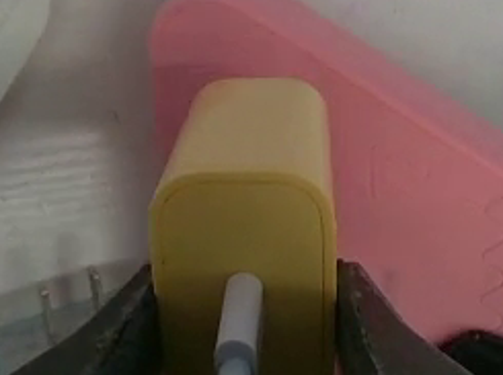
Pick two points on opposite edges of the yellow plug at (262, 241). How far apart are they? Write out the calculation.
Real span: about 2.7 cm
Opposite edges: (150, 241), (335, 241)
Span in the image = 335 - 150 = 185 px
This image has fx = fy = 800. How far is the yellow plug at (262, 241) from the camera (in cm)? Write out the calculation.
Distance = focal length * real span / span in the image = 800 * 2.7 / 185 = 11.7 cm
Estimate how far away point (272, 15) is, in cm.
17.1
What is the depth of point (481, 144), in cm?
18.0
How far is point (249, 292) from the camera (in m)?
0.117
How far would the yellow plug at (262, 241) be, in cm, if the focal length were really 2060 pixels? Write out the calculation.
Distance = focal length * real span / span in the image = 2060 * 2.7 / 185 = 30.1 cm
